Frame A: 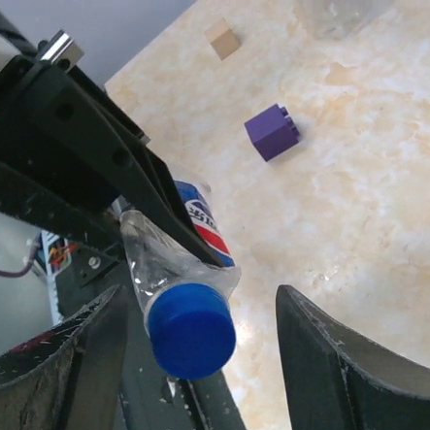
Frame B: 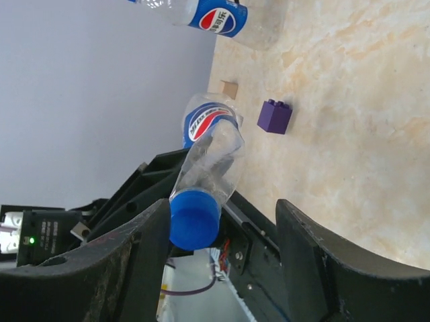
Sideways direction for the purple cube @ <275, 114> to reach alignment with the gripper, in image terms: left.
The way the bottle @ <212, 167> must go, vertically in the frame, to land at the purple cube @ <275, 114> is up.
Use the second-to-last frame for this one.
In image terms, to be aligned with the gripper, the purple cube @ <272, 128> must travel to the left.
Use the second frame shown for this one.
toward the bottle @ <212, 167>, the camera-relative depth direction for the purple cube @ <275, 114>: closer
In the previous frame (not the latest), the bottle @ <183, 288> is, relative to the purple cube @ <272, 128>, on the left.
